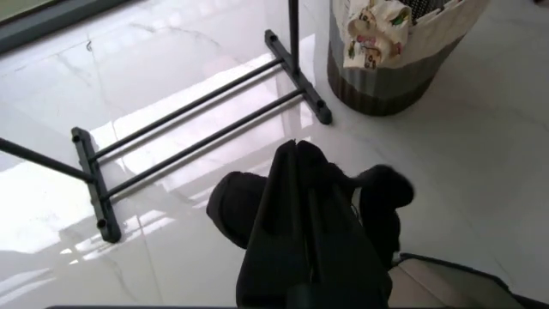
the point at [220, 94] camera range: 93.4 centimeters
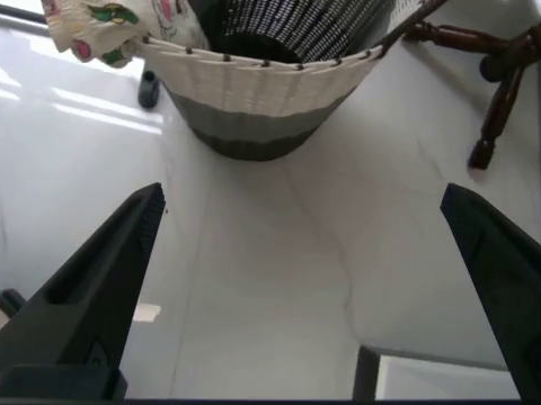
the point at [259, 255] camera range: 82.6 centimeters
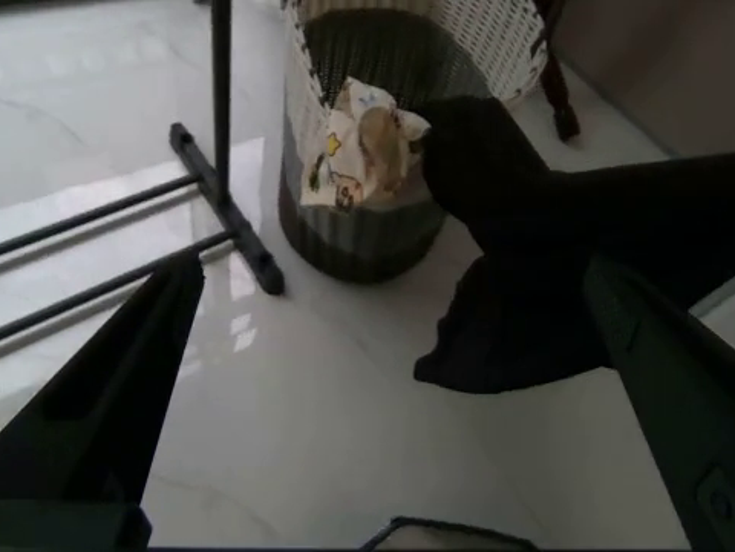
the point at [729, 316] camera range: 95.7 centimeters
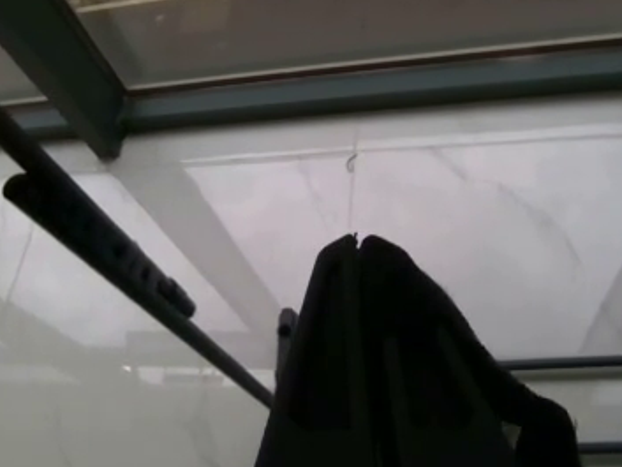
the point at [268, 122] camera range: 139.7 centimeters
